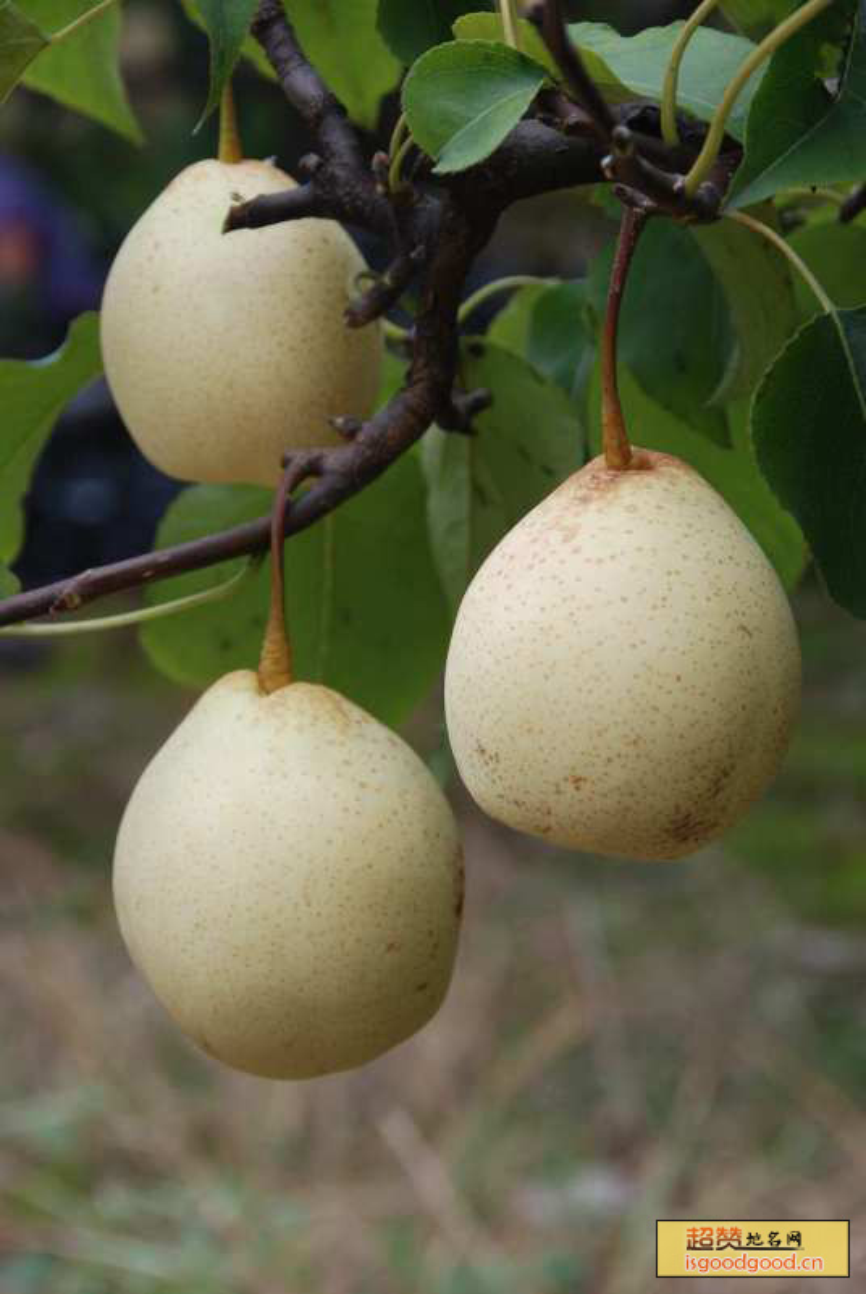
(1) how far apart the pear @ (624, 666) and the pear stem @ (608, 346)
No need to be exact.
Solution: Approximately 7 cm
(2) From where the camera stands, is the green leaf @ (328, 595) or the pear @ (624, 666) closer?
Solution: The pear
(3) Tell me how wide the pear @ (624, 666) is. No need to be exact.
Solution: Approximately 7 cm
(4) Could you tell me how long the pear stem @ (608, 346) is in the real world? No need to be exact.
Solution: Approximately 5 cm
(5) Find the depth of the pear stem @ (608, 346). No need to be exact.
Solution: Approximately 59 cm
